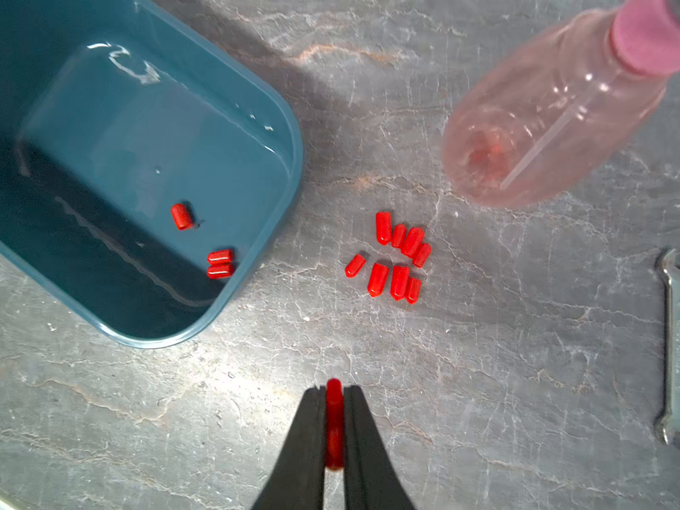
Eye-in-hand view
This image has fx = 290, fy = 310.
Q1. please estimate depth for the spot at pixel (406, 114)
A1. 0.23 meters

Q2. the depth at the bench @ (505, 353)?
A2. 0.22 meters

Q3. Tell me the distance between the camera and the spot at pixel (505, 242).
A3. 0.23 meters

Q4. Along the viewing direction, how far away is the spot at pixel (137, 294)?
A4. 0.20 meters

